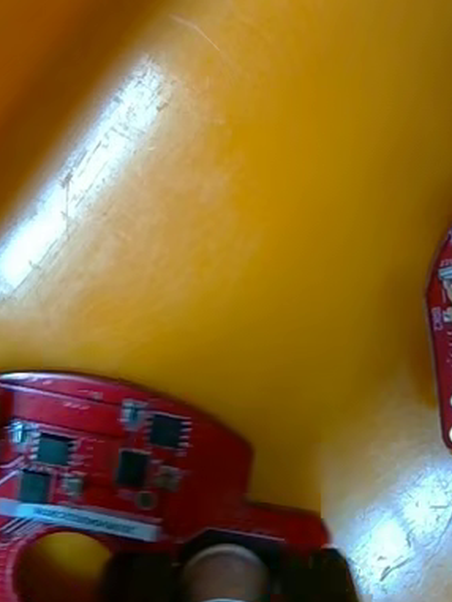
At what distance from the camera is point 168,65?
8.6 centimetres

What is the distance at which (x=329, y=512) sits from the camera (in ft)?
0.366

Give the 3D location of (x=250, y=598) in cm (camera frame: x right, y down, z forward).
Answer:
(0.4, 4.5, 9.7)

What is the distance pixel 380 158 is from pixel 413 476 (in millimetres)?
56

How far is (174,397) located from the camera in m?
0.104

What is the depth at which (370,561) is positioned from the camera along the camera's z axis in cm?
11.5

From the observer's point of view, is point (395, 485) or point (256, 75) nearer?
point (256, 75)

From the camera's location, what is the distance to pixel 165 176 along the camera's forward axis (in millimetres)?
91

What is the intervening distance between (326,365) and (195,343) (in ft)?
0.071

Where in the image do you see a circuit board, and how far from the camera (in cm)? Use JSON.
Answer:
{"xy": [71, 498], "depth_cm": 10.5}

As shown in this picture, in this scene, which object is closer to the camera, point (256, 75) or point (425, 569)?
point (256, 75)

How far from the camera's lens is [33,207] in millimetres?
93

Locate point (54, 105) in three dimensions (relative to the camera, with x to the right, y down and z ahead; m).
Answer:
(-0.025, -0.028, 0.088)

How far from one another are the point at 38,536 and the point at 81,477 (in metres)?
0.013

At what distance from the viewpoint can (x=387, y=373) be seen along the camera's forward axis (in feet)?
0.334

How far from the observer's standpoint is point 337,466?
108mm

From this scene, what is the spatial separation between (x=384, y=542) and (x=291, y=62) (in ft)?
0.277

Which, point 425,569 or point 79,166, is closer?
point 79,166
